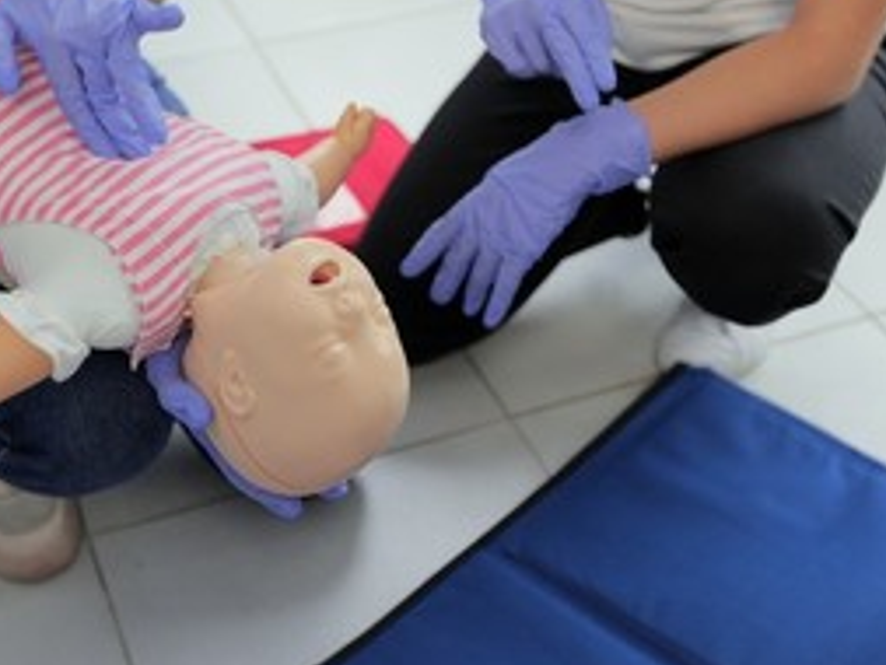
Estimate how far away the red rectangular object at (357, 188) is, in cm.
184.7
